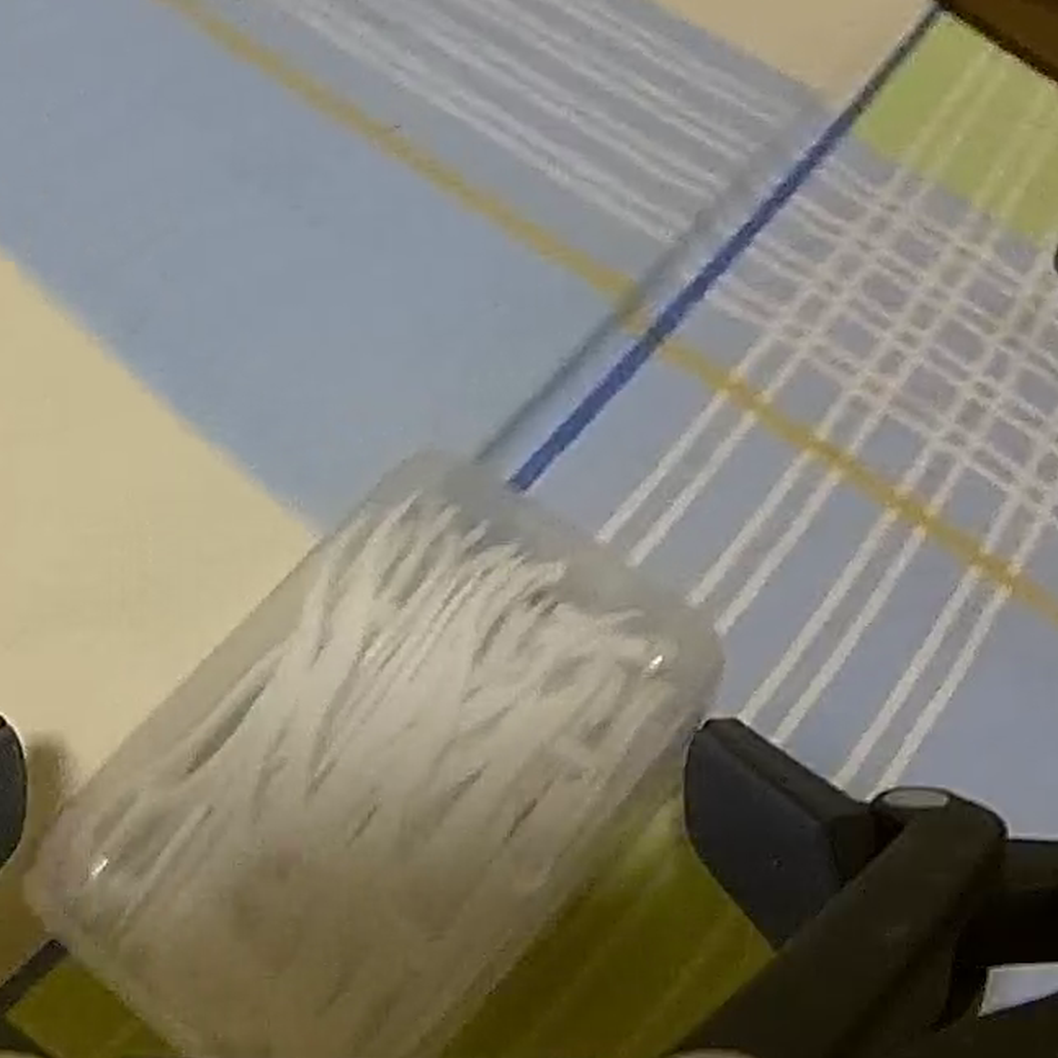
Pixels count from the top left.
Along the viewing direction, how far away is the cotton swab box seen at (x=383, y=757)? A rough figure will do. about 150 millimeters
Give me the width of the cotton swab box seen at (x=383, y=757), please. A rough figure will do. about 55 millimeters
